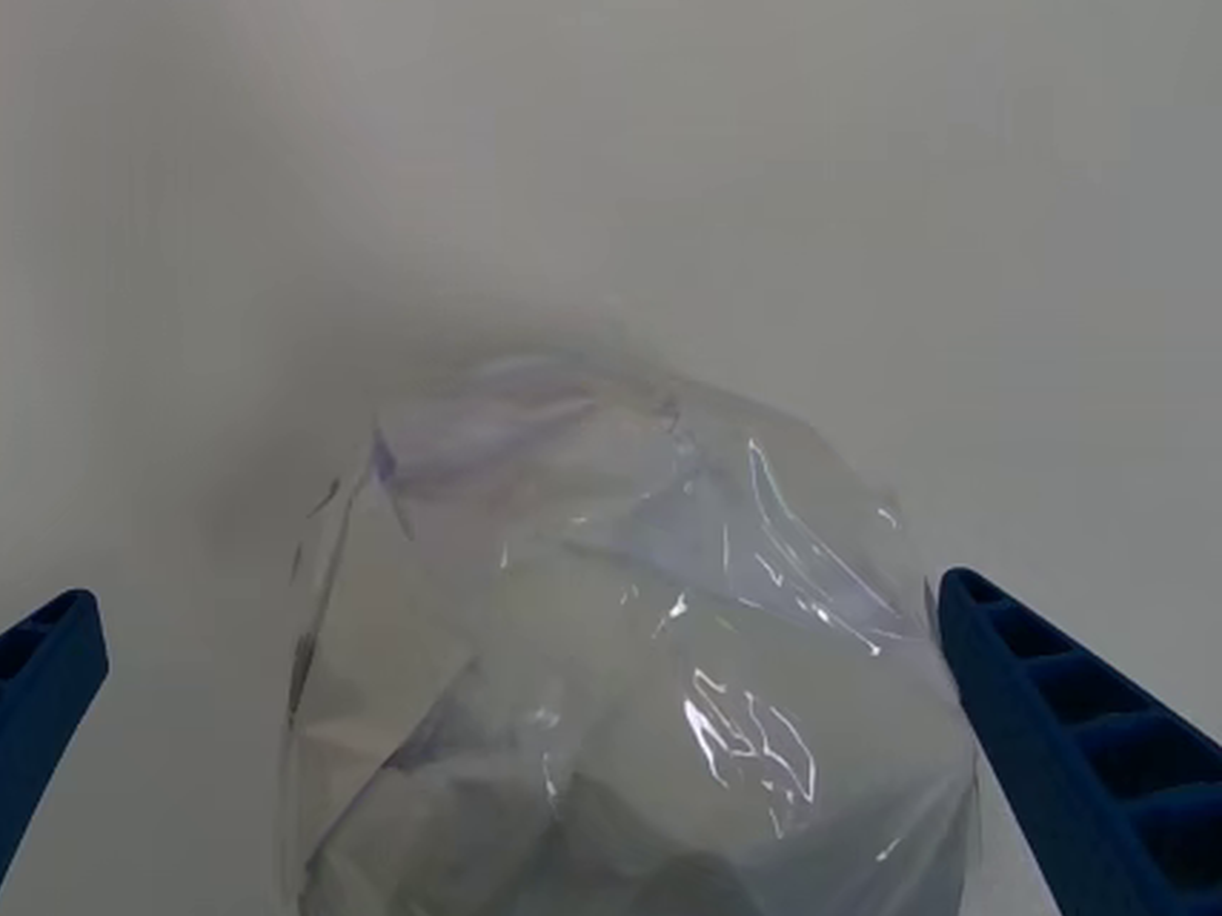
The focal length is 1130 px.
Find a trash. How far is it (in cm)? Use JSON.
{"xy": [622, 751], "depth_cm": 8.9}
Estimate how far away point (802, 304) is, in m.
0.163
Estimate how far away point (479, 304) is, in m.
0.163
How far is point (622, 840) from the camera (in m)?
0.087
